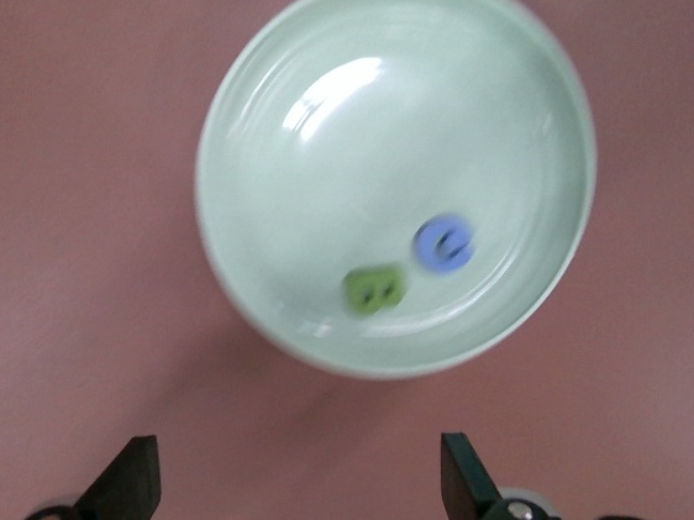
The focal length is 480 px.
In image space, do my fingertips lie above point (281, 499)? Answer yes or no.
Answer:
Yes
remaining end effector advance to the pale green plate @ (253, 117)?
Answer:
9.3 centimetres
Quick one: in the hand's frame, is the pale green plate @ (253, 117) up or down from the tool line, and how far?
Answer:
Up 12.5 centimetres
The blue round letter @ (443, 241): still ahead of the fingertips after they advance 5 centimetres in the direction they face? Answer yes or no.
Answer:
Yes
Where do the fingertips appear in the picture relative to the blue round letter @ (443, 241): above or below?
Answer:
Below
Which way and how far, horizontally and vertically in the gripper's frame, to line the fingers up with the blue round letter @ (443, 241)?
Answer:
Right 7.3 centimetres, up 6.2 centimetres
